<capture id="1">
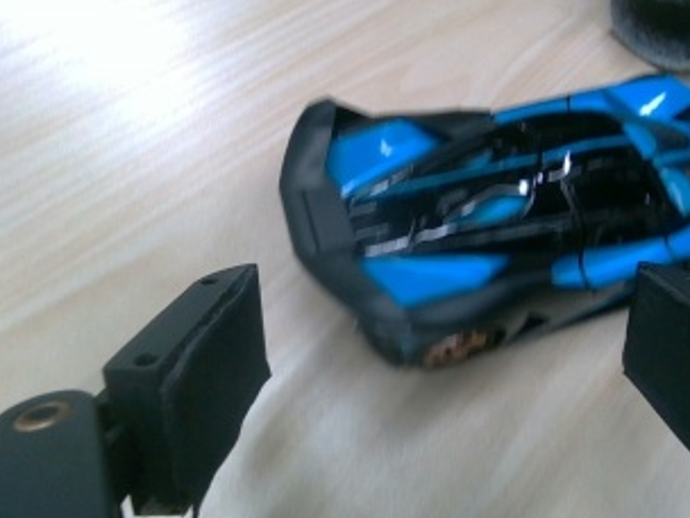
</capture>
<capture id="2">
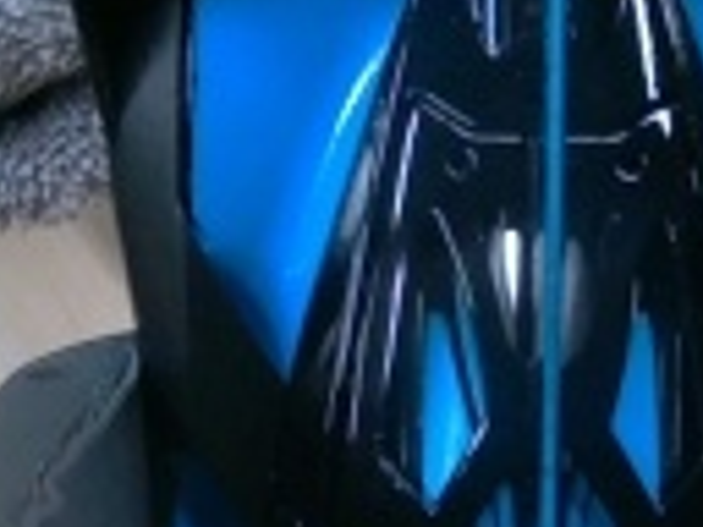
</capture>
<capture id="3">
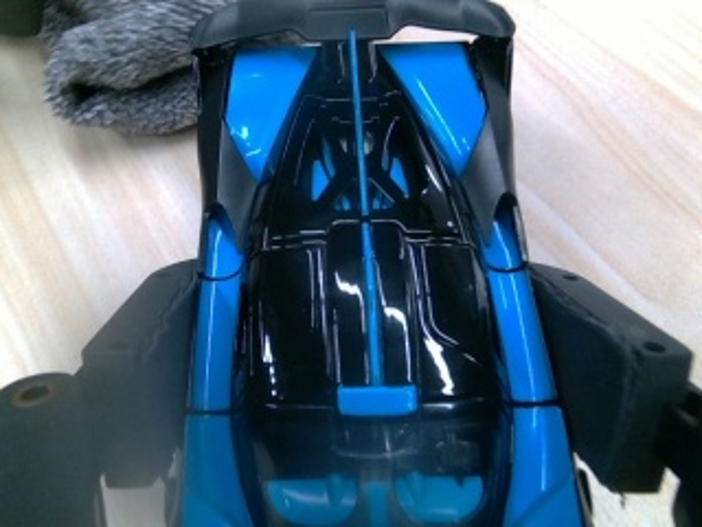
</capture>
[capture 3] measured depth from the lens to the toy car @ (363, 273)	81 millimeters
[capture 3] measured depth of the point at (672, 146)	149 millimeters
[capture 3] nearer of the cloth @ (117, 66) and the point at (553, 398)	The point at (553, 398)
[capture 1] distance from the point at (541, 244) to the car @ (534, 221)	6 millimeters
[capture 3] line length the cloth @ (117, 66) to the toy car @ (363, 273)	109 millimeters
